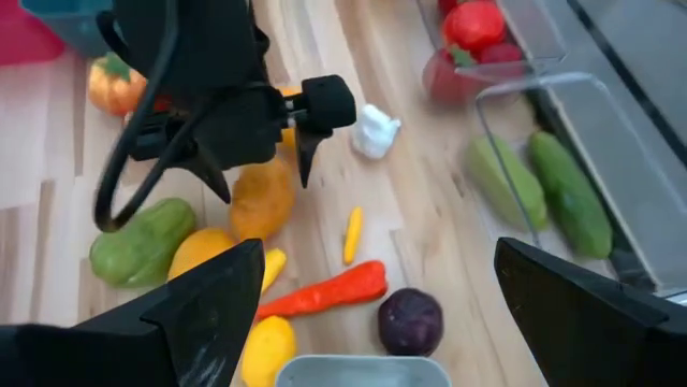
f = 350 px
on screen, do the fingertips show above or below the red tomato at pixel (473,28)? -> below
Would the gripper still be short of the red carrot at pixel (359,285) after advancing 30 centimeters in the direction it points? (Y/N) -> N
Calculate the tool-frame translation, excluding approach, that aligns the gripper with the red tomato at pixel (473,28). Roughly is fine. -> 0.16 meters to the right, 0.10 meters up
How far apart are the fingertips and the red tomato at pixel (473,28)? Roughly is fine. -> 0.45 meters
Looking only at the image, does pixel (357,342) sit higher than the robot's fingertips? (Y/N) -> N
